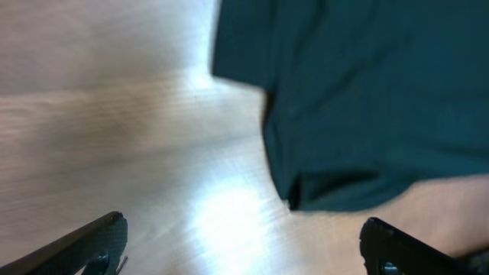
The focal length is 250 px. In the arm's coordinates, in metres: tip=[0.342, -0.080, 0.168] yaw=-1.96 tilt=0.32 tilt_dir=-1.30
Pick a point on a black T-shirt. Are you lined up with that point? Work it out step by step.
Black T-shirt: at (369, 67)
Going straight down, the gripper lands at: (201, 127)
Gap right in the picture ≈ 0.197 m
Gap up in the picture ≈ 0.063 m
Picture right, in the arm's axes = (cos(yaw), sin(yaw)) = (cos(-1.96), sin(-1.96)) = (-0.379, -0.925)
Picture up, in the arm's axes = (-sin(yaw), cos(yaw)) = (0.925, -0.379)
Move = gap right × picture right + gap up × picture up = 0.197 × (-0.379, -0.925) + 0.063 × (0.925, -0.379) = (-0.016, -0.206) m
Target = tip + move = (0.342, -0.080) + (-0.016, -0.206) = (0.326, -0.286) m
Distance to move = √((-0.016)² + (-0.206)²) = 0.207 m
Lined up (within 0.02 m)? 0.207 ≥ 0.02, so no
